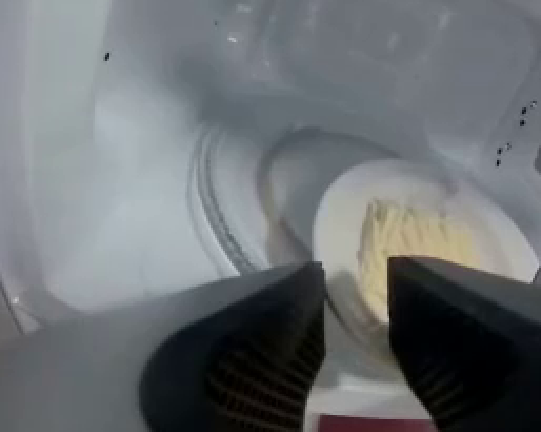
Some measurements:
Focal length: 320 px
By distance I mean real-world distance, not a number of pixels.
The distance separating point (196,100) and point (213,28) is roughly 6 cm.
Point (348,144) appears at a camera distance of 25 cm.
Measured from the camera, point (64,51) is 6 cm away.
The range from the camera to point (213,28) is 21 cm.
